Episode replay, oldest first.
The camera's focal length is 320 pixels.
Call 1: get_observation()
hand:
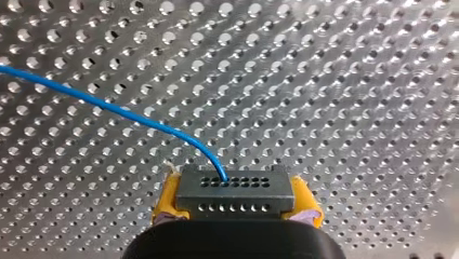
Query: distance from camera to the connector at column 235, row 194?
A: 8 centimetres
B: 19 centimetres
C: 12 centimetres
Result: C
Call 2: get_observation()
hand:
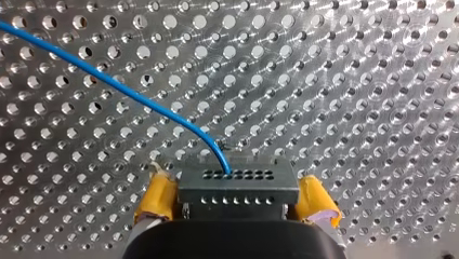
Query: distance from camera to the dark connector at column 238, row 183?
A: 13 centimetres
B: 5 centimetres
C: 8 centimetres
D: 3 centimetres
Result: A
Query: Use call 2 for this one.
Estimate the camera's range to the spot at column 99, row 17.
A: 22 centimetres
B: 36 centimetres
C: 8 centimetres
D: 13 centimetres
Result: A
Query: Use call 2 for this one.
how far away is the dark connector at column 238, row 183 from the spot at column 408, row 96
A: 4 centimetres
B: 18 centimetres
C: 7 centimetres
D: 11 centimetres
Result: B
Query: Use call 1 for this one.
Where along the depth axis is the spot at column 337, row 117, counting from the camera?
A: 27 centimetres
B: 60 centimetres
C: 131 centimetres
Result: A
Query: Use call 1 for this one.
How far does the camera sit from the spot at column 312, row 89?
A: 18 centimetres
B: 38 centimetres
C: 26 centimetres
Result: C
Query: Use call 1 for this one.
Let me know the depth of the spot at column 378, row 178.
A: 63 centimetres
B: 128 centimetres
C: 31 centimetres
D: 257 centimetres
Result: C
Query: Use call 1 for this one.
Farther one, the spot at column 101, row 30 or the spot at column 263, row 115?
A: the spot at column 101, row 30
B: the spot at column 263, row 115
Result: B
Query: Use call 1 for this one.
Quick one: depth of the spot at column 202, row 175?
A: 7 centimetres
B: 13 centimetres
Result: B
